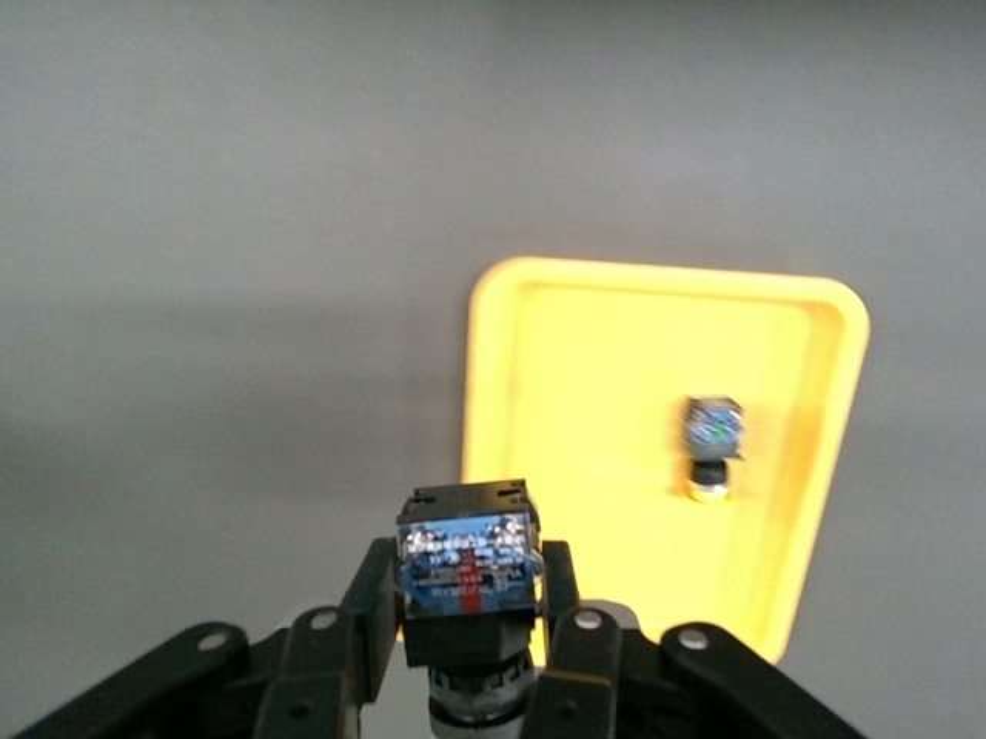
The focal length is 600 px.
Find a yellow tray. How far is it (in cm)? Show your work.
Position in the image: (590, 353)
Edge pixels: (466, 406), (830, 476)
Apparent size = sqrt((830 - 466)**2 + (476 - 406)**2) = 371 px
Real size ~ 26.8 cm
Depth = focal length * real size / apparent size = 600 * 26.8 / 371 = 43.3 cm
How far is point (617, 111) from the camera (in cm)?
38.4
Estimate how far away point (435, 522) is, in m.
0.139
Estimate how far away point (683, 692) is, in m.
0.102
